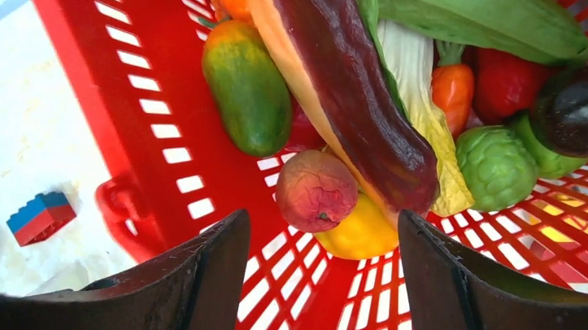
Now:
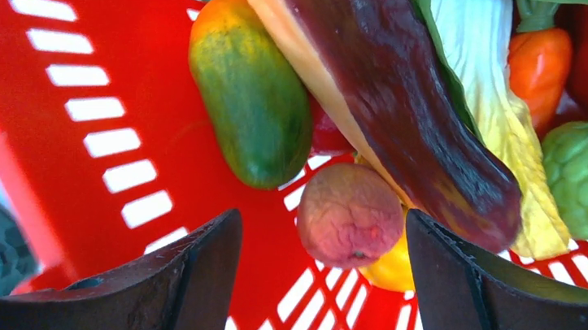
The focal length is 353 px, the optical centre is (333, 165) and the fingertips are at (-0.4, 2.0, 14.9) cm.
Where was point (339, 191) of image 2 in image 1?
[310, 164]
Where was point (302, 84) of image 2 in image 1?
[286, 86]
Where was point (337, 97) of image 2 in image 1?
[312, 95]
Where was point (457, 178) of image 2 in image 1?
[394, 145]
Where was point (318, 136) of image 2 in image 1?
[295, 131]
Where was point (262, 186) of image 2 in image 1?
[256, 152]
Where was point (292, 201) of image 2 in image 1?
[271, 180]
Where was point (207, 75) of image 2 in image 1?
[220, 71]
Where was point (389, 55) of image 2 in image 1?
[350, 60]
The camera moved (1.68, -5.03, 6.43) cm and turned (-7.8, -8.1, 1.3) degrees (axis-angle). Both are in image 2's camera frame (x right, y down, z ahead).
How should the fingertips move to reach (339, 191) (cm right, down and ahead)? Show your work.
Match in image 1: (310, 164)
Lens distortion: small
Without the rotation = (310, 164) rotated by (7.8, 8.1, -1.3) degrees = (360, 115)
Disparity in y = 115 - 191 = -76 px
Pixels from centre = 115 - 165 = -50 px
Depth = (focal length * move down - pixels from centre * move ahead) / disparity = (353 * (-5.03) - (-50) * 6.43) / (-76) = (-1775.59 - (-321.5)) / (-76) = -1454.09 / (-76) = 19.1 cm
Right of the camera = (x - centre x) * depth / focal length = (339 - 333) * 19.1 / 353 = 0.3 cm
Down from the camera = (y - centre y) * depth / focal length = (191 - 165) * 19.1 / 353 = 1.4 cm
Offset = (right, down, depth) - fingertips = (0.3, 1.4, 19.1) - (-0.4, 2.0, 14.9) = (0.7, -0.6, 4.2) cm
Between the fingers? no
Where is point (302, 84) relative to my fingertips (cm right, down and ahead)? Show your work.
Match in image 1: (286, 86)
Lens distortion: small
Without the rotation = (286, 86) rotated by (7.8, 8.1, -1.3) degrees = (333, 35)
Disparity in y = 35 - 84 = -49 px
Pixels from centre = 35 - 165 = -130 px
Depth = (focal length * move down - pixels from centre * move ahead) / disparity = (353 * (-5.03) - (-130) * 6.43) / (-49) = (-1775.59 - (-835.9)) / (-49) = -939.69 / (-49) = 19.2 cm
Right of the camera = (x - centre x) * depth / focal length = (302 - 333) * 19.2 / 353 = -1.7 cm
Down from the camera = (y - centre y) * depth / focal length = (84 - 165) * 19.2 / 353 = -4.4 cm
Offset = (right, down, depth) - fingertips = (-1.7, -4.4, 19.2) - (-0.4, 2.0, 14.9) = (-1.3, -6.4, 4.3) cm
Between the fingers? no
